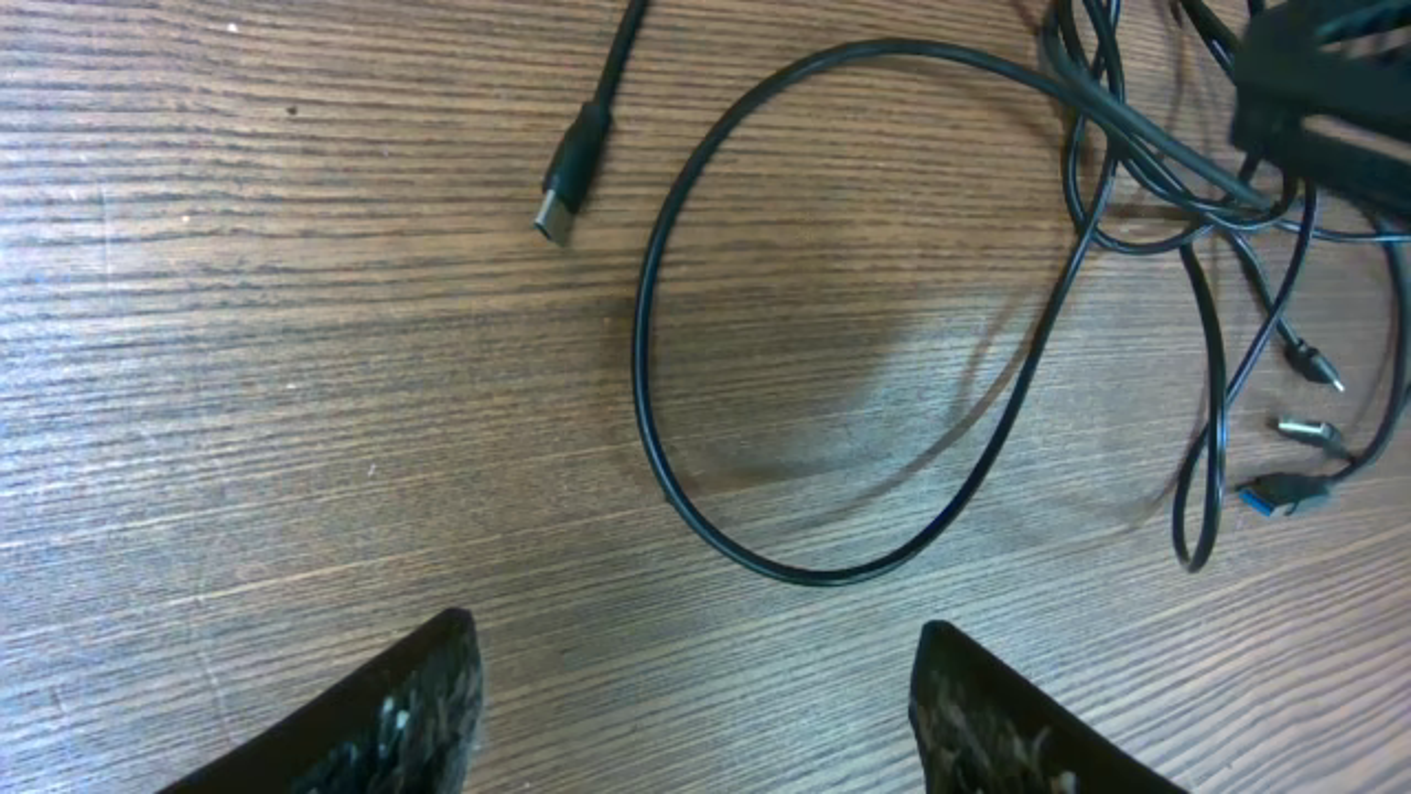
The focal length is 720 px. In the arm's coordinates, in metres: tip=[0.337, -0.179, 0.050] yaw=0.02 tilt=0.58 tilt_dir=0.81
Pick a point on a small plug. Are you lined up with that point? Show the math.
Small plug: pixel (1282, 495)
Going straight down, the gripper lands at: (578, 539)
Error right in the image ≈ 0.270 m
Error up in the image ≈ -0.010 m (measured parallel to the ground, though from here the point appears above the landing spot)
Image right, in the arm's axes = (cos(yaw), sin(yaw)) = (cos(0.02), sin(0.02)) = (1.000, 0.020)
Image up, in the arm's axes = (-sin(yaw), cos(yaw)) = (-0.020, 1.000)
Move = error right × image right + error up × image up = 0.270 × (1.000, 0.020) + (-0.010) × (-0.020, 1.000) = (0.270, -0.005) m
New position = tip + move = (0.337, -0.179) + (0.270, -0.005) = (0.607, -0.184) m
Length of the move = √(0.270² + (-0.005)²) = 0.270 m
Lined up (within 0.02 m)? 0.270 ≥ 0.02, so no
